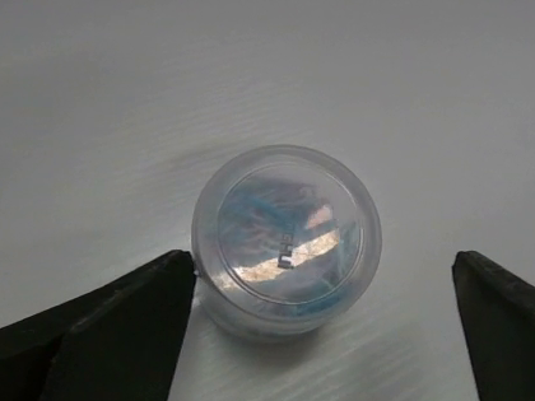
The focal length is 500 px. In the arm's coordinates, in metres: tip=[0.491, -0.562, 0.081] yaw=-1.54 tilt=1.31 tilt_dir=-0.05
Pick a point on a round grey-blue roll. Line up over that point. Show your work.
Round grey-blue roll: pixel (287, 239)
Going straight down, the gripper lands at: (322, 260)
Error right in the image ~ -0.012 m
Error up in the image ~ 0.005 m
Image right, in the arm's axes = (cos(yaw), sin(yaw)) = (cos(-1.54), sin(-1.54)) = (0.031, -1.000)
Image up, in the arm's axes = (-sin(yaw), cos(yaw)) = (1.000, 0.031)
Move = error right * image right + error up * image up = -0.012 * (0.031, -1.000) + 0.005 * (1.000, 0.031) = (0.005, 0.012) m
New position = tip + move = (0.491, -0.562) + (0.005, 0.012) = (0.496, -0.550) m
Length of the move = sqrt(0.005**2 + 0.012**2) = 0.013 m
Lined up before the move (within 0.02 m)? 0.013 < 0.02, so yes
